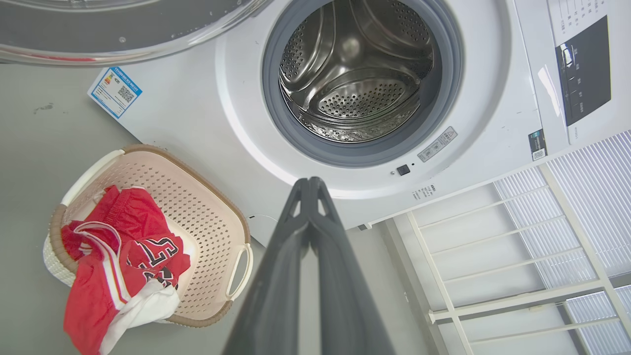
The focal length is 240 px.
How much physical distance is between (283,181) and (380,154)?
0.221 meters

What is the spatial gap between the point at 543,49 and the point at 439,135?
19.7cm

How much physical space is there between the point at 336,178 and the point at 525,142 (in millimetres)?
369

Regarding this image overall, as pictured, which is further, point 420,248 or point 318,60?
point 420,248

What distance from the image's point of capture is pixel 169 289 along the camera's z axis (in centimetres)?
33.0

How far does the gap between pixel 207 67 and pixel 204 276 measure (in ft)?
1.345

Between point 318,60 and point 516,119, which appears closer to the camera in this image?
point 516,119

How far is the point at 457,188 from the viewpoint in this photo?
0.512 m

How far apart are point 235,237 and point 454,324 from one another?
1753 millimetres

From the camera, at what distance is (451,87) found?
41.1cm

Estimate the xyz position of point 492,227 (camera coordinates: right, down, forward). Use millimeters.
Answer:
(1169, 378, 1553)

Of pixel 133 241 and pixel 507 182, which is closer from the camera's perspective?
pixel 133 241

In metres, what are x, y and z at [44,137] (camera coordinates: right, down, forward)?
(-0.489, -0.059, 0.413)

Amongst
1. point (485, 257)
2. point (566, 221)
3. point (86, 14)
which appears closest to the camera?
point (86, 14)

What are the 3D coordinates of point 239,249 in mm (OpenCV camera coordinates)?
(-157, 168, 508)

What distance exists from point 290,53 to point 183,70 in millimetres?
411

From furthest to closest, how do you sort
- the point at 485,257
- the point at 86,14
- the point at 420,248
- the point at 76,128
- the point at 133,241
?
1. the point at 420,248
2. the point at 485,257
3. the point at 76,128
4. the point at 133,241
5. the point at 86,14

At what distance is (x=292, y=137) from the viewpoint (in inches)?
19.90

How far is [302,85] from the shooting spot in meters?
0.812

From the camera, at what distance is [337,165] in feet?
1.760

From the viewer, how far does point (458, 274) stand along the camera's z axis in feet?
5.277

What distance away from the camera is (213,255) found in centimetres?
53.2

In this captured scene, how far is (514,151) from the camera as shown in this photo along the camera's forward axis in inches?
17.70
